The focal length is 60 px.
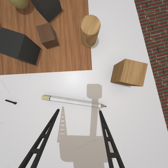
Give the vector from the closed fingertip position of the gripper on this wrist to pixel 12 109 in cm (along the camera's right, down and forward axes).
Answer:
(-15.2, 0.4, 1.9)

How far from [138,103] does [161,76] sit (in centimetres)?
116.3

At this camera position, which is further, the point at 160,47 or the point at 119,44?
the point at 160,47

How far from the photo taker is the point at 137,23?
0.151 metres

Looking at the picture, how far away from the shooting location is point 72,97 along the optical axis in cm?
14.9

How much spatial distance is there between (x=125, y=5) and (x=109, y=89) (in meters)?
0.198

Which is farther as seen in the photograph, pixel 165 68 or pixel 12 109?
pixel 165 68

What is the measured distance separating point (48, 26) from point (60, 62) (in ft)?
0.224

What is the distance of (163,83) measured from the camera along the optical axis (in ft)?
2.830

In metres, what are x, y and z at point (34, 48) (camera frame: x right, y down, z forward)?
(-0.100, -0.072, 0.131)

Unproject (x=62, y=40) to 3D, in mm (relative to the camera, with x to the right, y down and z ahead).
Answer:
(-48, -99, 147)

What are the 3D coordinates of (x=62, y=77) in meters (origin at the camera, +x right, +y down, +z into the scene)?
(-0.049, -0.015, 0.148)

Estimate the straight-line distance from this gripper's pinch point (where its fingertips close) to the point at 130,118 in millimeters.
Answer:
123

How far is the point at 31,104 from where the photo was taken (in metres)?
0.147

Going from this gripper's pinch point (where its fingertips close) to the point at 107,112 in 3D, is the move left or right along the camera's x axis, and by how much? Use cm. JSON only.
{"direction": "right", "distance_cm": 6.4}

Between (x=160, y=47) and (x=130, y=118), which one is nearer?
(x=130, y=118)

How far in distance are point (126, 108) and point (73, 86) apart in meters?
0.135

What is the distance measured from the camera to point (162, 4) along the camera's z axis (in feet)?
2.814

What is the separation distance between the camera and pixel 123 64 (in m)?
0.112

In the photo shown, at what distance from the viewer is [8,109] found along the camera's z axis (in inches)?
5.75

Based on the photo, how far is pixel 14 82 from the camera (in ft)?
0.479

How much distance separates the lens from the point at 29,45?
119 mm

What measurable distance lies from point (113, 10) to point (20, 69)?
25.2 cm

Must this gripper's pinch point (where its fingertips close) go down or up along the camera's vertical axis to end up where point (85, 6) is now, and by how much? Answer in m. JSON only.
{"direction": "up", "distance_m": 0.230}

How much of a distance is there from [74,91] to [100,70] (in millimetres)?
76
